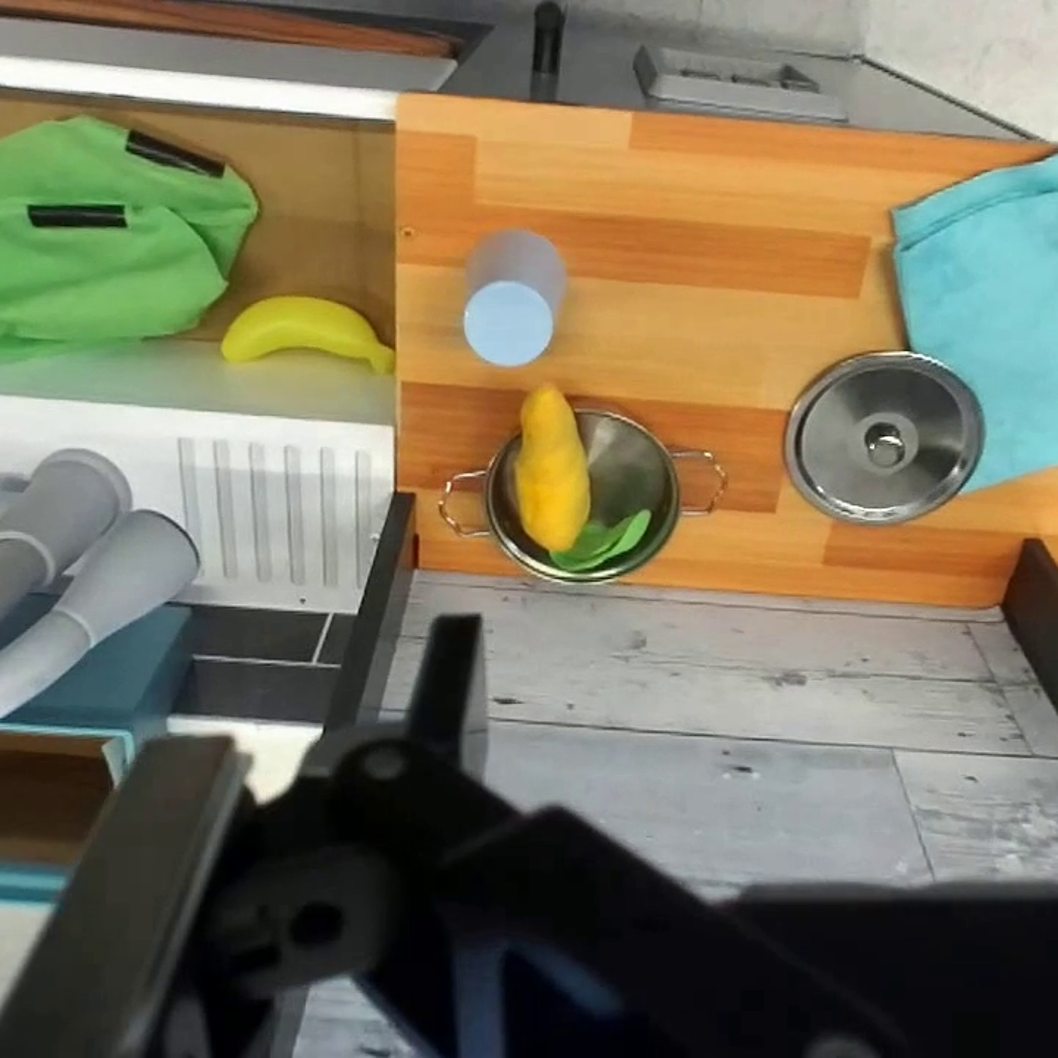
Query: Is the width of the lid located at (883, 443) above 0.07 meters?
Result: Yep
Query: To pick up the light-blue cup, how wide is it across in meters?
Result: 0.039 meters
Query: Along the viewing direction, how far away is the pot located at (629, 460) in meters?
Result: 0.550 meters
